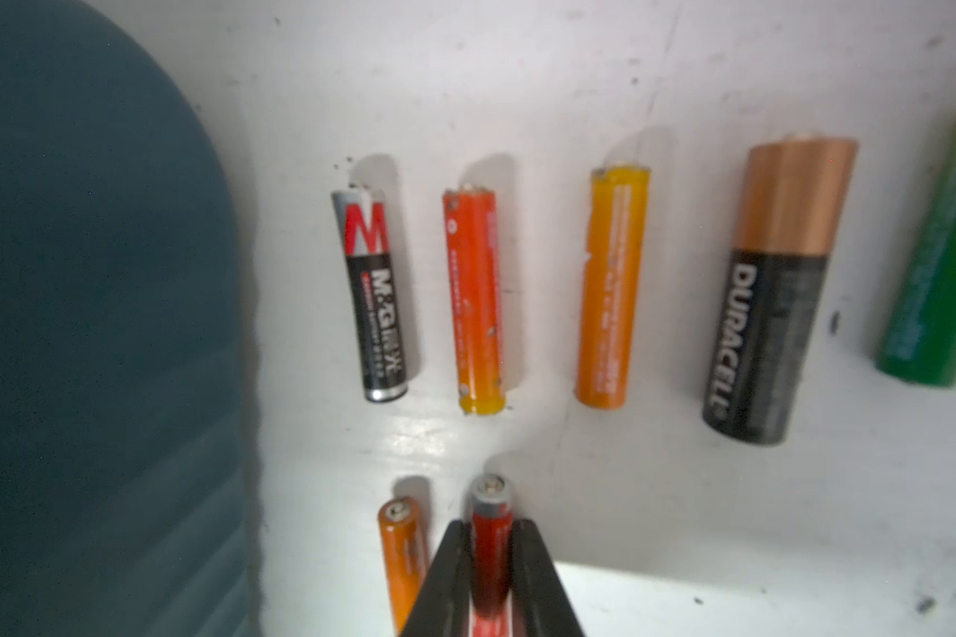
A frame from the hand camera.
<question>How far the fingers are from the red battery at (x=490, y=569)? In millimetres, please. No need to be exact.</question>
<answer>8</answer>
